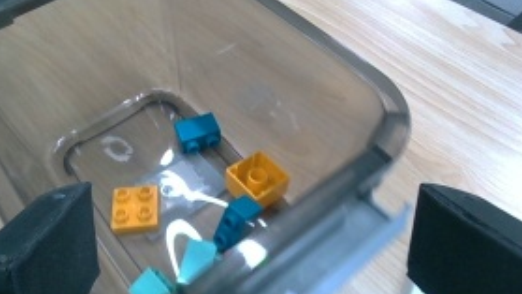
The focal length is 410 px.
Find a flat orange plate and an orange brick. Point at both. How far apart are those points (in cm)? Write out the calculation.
Flat orange plate: at (135, 208), depth ~ 28.1 cm
Orange brick: at (257, 178), depth ~ 28.9 cm
Offset across the image ~ 8.7 cm
Depth offset = 28.9 - 28.1 = 0.8 cm
Distance = sqrt(offset across the image**2 + depth offset**2) = sqrt(8.7**2 + 0.8**2) = 8.7 cm
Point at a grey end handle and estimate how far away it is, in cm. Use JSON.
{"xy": [311, 272], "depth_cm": 14.9}
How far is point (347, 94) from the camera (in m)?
0.194
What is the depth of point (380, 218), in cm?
16.0
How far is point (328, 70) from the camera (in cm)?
19.8
